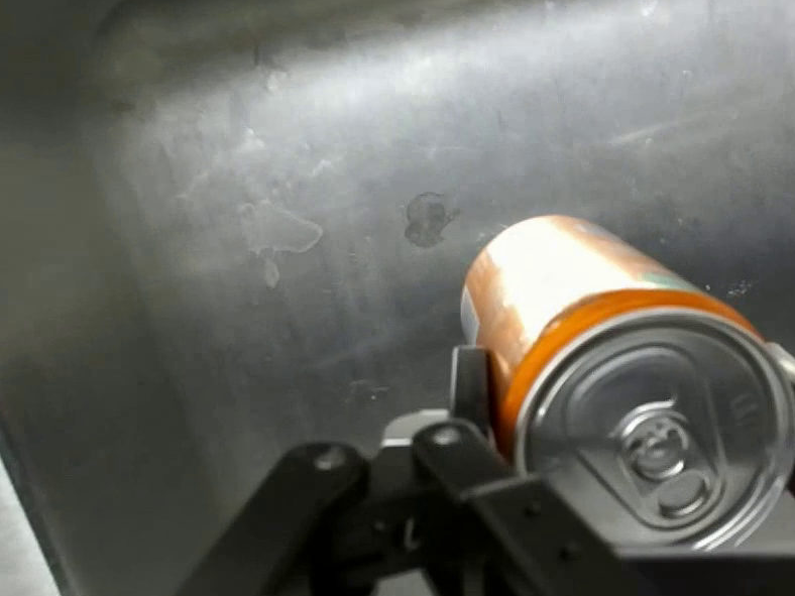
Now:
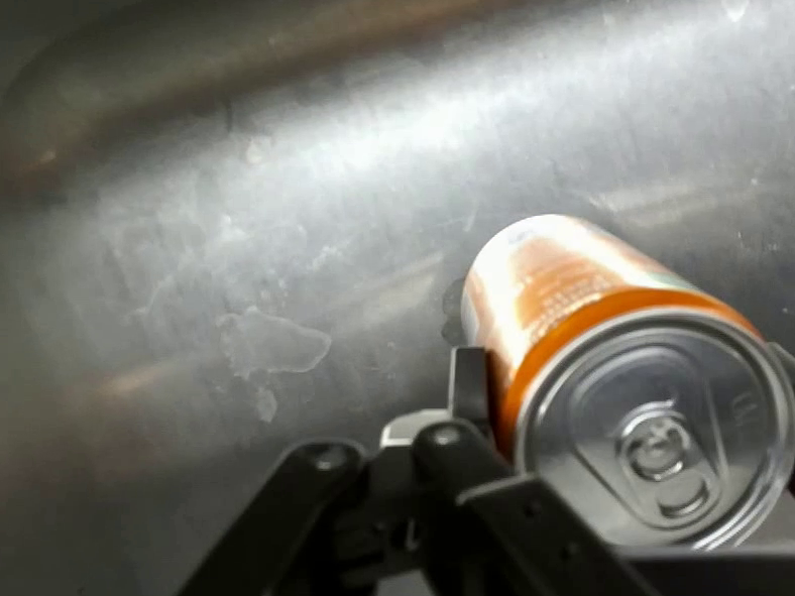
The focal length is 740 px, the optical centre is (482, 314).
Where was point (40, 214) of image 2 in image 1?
[114, 116]
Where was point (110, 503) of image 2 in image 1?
[156, 333]
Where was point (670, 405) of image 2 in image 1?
moved
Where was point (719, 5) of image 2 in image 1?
[635, 1]
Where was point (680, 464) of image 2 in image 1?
moved
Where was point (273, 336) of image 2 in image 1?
[280, 224]
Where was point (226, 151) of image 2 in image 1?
[252, 79]
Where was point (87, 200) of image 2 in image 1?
[148, 108]
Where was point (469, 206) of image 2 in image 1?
[432, 140]
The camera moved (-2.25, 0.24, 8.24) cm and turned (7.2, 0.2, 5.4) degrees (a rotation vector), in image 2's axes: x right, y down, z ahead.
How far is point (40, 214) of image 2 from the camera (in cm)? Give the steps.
In image 1: (114, 116)
Lens distortion: small
Corrected for the turn = (114, 116) rotated by (-7.2, -0.2, -5.4) degrees = (107, 247)
Shift in x = 107 - 40 = 67 px
Pixels from centre = 107 - 482 = -375 px
Depth = (focal length * move right - pixels from centre * move ahead) / shift = (740 * (-2.25) - (-375) * 8.24) / 67 = (-1665 - (-3090)) / 67 = 1425 / 67 = 21.3 cm
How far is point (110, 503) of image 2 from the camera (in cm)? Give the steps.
In image 1: (156, 333)
Lens distortion: small
Corrected for the turn = (156, 333) rotated by (-7.2, -0.2, -5.4) degrees = (156, 458)
Shift in x = 156 - 110 = 46 px
Pixels from centre = 156 - 482 = -326 px
Depth = (focal length * move right - pixels from centre * move ahead) / shift = (740 * (-2.25) - (-326) * 8.24) / 46 = (-1665 - (-2686.24)) / 46 = 1021.24 / 46 = 22.2 cm
